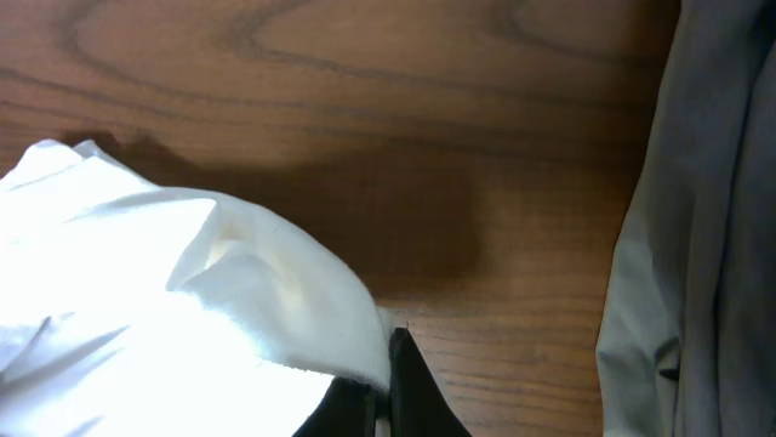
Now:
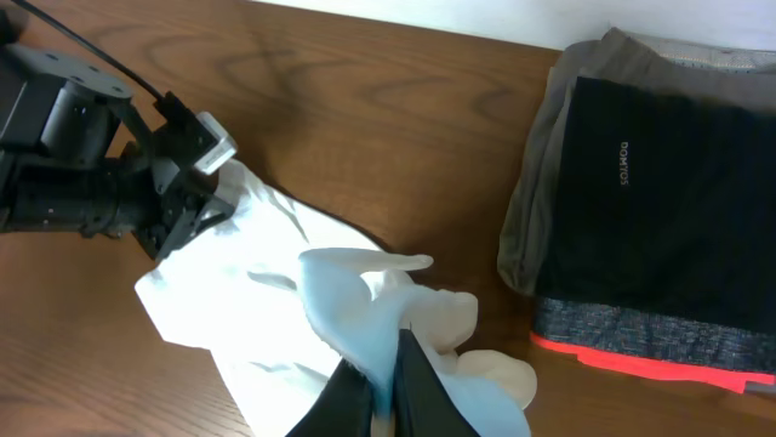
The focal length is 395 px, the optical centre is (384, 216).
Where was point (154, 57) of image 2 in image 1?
out of view
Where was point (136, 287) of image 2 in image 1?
out of view
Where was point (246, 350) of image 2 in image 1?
out of view
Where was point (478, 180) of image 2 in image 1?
[524, 211]
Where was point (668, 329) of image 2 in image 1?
out of view
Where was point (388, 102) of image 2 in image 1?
[288, 46]
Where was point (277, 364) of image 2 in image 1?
out of view
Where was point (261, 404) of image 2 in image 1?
out of view
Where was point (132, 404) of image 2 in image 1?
out of view
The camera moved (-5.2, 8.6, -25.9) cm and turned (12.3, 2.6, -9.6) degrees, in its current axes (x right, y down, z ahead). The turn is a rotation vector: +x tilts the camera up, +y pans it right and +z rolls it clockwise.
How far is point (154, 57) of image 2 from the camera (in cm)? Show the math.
Same point in image 1: out of view, so can't triangulate
Estimated depth ≈ 51.8 cm
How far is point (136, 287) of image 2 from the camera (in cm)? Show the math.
Same point in image 1: out of view, so can't triangulate
Estimated depth ≈ 43.6 cm
